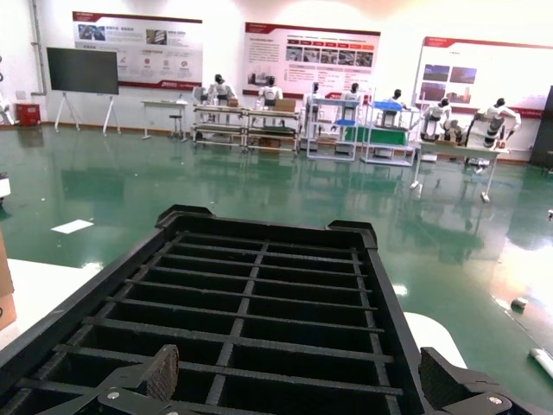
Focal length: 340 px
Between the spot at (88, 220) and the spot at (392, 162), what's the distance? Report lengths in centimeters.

475.9

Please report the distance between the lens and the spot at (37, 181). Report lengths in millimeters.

3574

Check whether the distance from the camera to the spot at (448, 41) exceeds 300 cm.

yes

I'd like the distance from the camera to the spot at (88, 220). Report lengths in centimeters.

279.0

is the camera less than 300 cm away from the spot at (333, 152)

no

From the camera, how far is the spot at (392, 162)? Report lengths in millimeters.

5835

